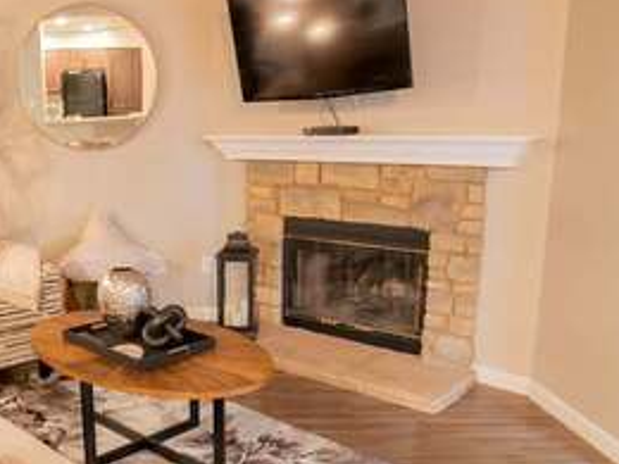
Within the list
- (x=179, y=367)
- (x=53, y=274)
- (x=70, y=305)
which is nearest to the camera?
(x=179, y=367)

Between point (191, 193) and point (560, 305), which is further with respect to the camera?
point (191, 193)

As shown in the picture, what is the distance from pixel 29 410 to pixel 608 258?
2.60 meters

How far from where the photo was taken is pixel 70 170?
4197mm

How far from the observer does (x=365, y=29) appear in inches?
140

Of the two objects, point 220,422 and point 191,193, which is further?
point 191,193

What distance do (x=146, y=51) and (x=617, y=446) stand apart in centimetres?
327

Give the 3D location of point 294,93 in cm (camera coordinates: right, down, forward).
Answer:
(-12, -75, 384)

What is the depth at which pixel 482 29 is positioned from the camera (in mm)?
3529

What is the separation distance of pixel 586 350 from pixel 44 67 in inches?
132

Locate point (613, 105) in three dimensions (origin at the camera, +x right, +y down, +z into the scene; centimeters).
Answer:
(114, -48, 305)

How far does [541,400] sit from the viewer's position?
347cm

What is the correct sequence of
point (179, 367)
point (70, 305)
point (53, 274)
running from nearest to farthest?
point (179, 367) → point (53, 274) → point (70, 305)

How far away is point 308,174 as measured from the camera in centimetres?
405

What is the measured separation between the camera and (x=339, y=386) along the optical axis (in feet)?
11.6

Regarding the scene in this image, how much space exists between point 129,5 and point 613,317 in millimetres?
3146

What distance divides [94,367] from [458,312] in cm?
209

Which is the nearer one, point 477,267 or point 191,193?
point 477,267

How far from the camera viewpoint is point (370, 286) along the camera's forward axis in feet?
13.2

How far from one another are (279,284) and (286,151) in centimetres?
82

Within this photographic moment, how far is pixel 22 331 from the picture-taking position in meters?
3.19

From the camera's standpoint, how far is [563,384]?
334cm

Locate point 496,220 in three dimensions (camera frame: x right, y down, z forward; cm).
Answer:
(86, -5, 360)
